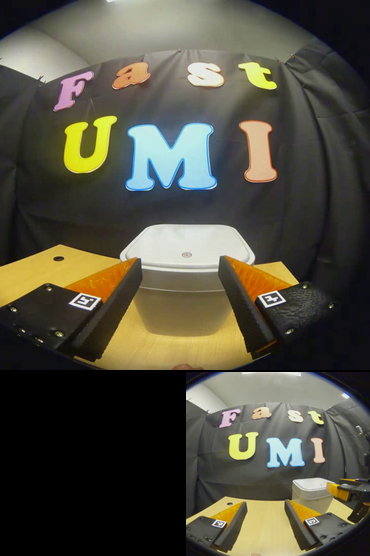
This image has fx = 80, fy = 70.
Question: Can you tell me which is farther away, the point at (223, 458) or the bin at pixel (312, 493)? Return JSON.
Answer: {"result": "point at (223, 458)"}

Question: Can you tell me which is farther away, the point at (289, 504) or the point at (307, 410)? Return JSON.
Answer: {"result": "point at (307, 410)"}

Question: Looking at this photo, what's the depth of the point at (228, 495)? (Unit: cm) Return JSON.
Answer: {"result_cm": 76.0}

